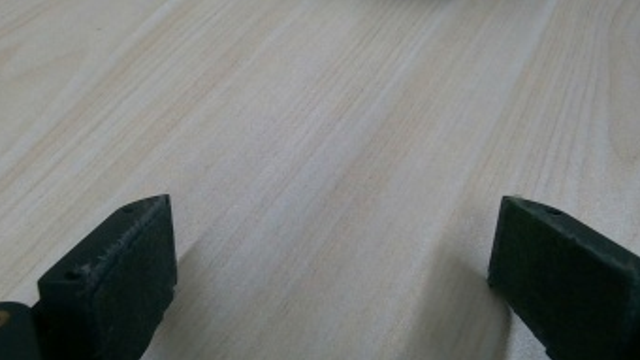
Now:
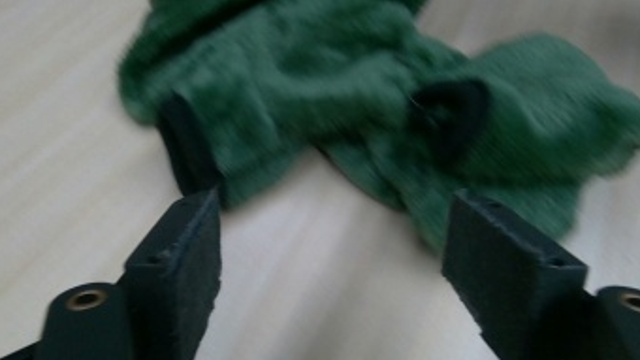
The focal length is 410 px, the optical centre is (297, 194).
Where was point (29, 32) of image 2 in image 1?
out of view
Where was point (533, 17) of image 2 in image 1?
out of view
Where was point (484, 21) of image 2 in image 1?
out of view
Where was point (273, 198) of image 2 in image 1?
out of view
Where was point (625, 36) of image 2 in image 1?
out of view
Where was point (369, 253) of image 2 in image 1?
out of view
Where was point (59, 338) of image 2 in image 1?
on the gripper
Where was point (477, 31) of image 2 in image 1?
out of view
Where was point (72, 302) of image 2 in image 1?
on the gripper
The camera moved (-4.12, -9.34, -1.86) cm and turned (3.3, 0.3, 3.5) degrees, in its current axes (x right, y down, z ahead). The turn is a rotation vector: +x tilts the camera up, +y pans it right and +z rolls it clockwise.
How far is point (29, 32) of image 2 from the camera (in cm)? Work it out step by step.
In image 1: out of view, so can't triangulate
Estimated depth ≈ 26.7 cm
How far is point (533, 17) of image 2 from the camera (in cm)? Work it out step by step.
In image 1: out of view, so can't triangulate
Estimated depth ≈ 26.3 cm
